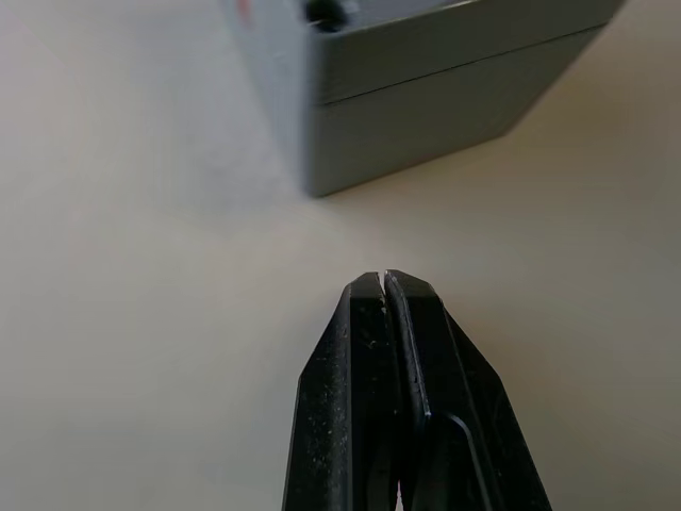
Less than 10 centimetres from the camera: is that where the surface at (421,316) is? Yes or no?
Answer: yes
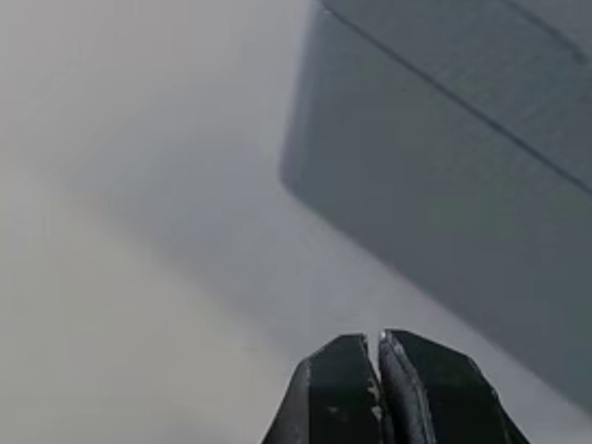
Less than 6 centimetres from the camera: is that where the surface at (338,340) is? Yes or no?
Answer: no
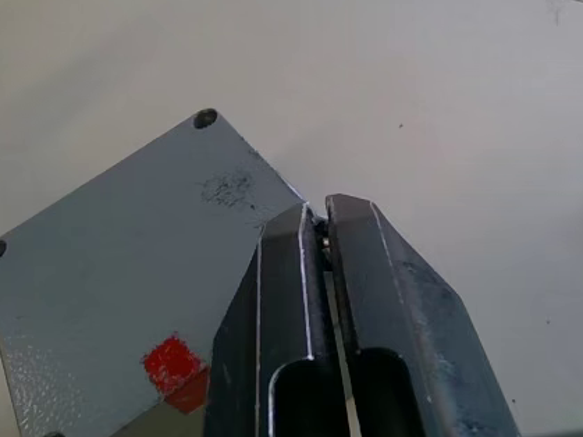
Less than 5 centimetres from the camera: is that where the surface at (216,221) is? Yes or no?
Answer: no
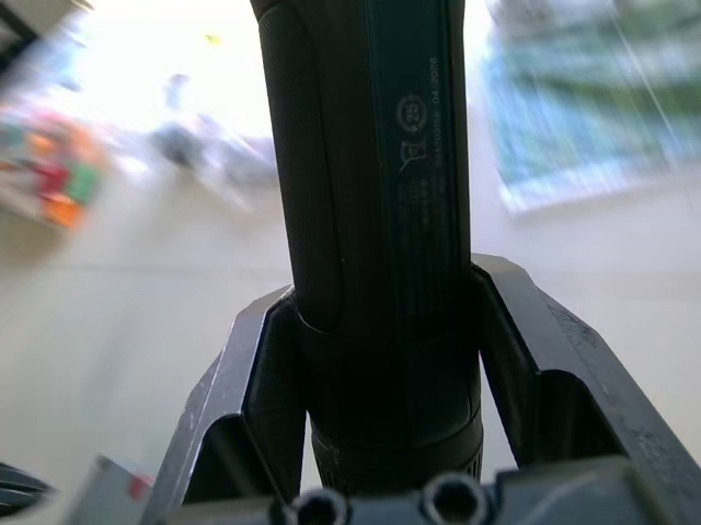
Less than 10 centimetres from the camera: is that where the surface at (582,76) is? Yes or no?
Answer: no
